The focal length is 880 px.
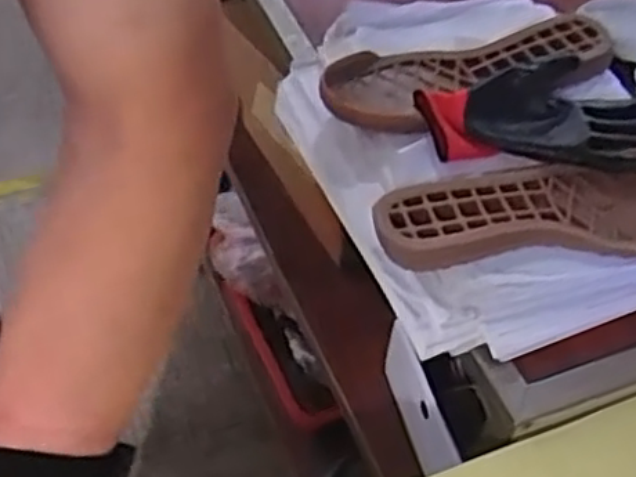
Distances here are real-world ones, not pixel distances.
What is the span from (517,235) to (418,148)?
0.12m

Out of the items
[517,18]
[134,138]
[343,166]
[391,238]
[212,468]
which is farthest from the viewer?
[212,468]

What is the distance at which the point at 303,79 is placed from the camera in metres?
0.80

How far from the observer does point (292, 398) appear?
3.982ft

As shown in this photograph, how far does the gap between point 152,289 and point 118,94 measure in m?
0.09

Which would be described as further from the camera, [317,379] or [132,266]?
[317,379]

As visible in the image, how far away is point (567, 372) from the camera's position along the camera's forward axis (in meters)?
0.65

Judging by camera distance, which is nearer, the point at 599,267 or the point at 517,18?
the point at 599,267

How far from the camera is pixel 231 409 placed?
52.38 inches

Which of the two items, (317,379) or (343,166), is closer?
(343,166)

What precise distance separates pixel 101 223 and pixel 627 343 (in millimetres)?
454

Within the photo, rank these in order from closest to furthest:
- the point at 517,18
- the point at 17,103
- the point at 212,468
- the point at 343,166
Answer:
the point at 17,103 → the point at 343,166 → the point at 517,18 → the point at 212,468

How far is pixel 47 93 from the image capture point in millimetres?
539

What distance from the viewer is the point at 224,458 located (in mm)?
1308

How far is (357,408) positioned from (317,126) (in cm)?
34.1

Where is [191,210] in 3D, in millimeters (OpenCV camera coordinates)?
(-53, -12, 370)

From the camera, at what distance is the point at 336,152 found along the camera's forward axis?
76.1cm

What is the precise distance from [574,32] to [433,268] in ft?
1.02

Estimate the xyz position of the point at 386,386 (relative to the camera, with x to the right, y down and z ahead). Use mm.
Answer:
(76, 164, 969)

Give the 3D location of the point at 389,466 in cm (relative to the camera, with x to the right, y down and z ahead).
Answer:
(7.5, 24.0, 91.7)

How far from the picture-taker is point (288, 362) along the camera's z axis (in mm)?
1240

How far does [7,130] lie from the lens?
20.75 inches

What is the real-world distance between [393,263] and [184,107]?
337 millimetres
